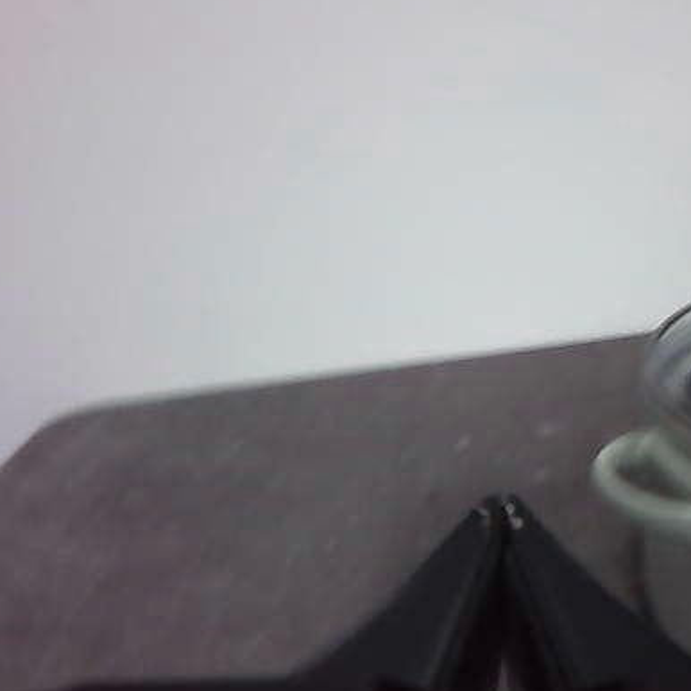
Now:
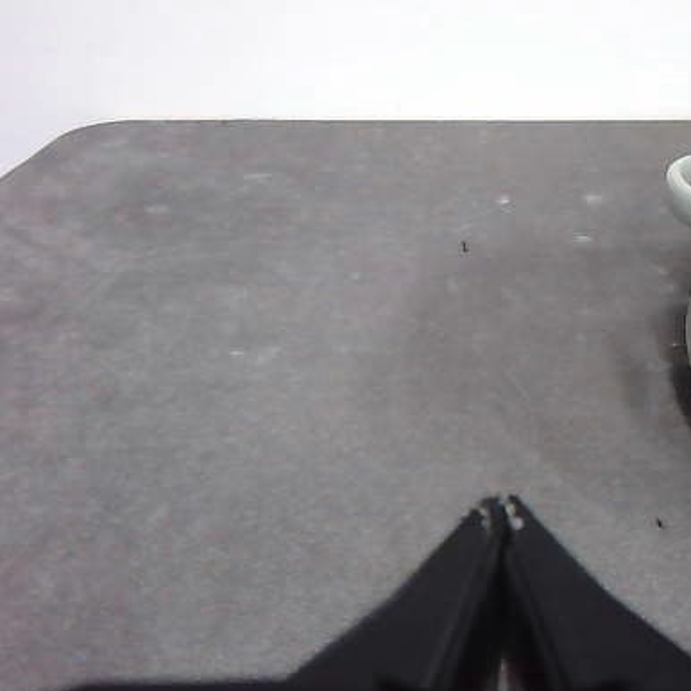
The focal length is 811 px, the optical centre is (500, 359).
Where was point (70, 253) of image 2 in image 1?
[57, 556]
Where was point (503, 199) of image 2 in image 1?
[463, 442]
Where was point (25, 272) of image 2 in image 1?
[15, 584]
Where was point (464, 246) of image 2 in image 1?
[431, 496]
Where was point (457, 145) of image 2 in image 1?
[415, 390]
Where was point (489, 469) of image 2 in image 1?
out of view
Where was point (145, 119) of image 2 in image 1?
[120, 398]
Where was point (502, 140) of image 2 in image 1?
[455, 379]
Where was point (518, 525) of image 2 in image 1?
on the gripper
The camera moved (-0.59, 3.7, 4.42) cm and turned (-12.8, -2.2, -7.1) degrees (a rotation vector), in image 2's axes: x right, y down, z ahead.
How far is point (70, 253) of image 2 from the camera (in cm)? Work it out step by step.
In image 1: (57, 556)
Lens distortion: small
With the camera's turn undone = (57, 556) rotated by (12.8, 2.2, 7.1) degrees = (96, 318)
Disparity in y = 318 − 253 = 65 px
Pixels from centre = 318 − 359 = -41 px
Depth = (focal length × move down − pixels from centre × move ahead) ÷ disparity = (811 × 3.7 − (-41) × 4.42) ÷ 65 = (3000.7 − (-181.22)) ÷ 65 = 3181.92 ÷ 65 = 49.0 cm
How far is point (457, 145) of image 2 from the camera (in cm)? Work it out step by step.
In image 1: (415, 390)
Lens distortion: small
With the camera's turn undone = (415, 390) rotated by (12.8, 2.2, 7.1) degrees = (453, 199)
Disparity in y = 199 − 145 = 54 px
Pixels from centre = 199 − 359 = -160 px
Depth = (focal length × move down − pixels from centre × move ahead) ÷ disparity = (811 × 3.7 − (-160) × 4.42) ÷ 54 = (3000.7 − (-707.2)) ÷ 54 = 3707.9 ÷ 54 = 68.7 cm
